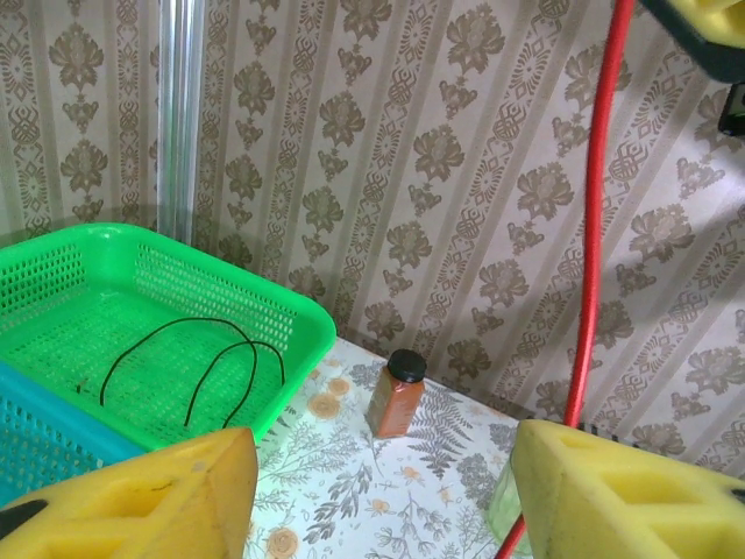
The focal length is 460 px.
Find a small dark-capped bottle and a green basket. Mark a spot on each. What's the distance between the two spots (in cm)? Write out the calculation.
Small dark-capped bottle: pixel (399, 389), depth ≈ 49.7 cm
Green basket: pixel (86, 290), depth ≈ 60.2 cm
Gap in the image plane ≈ 42.7 cm
Depth gap = 60.2 − 49.7 = 10.5 cm
Distance = √(gap in the image plane² + depth gap²) = √(42.7² + 10.5²) = 44.0 cm
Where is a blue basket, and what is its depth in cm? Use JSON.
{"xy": [52, 443], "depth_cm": 35.1}
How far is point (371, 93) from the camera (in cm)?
58.6
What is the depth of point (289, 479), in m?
0.464
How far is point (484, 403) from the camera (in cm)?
70.8
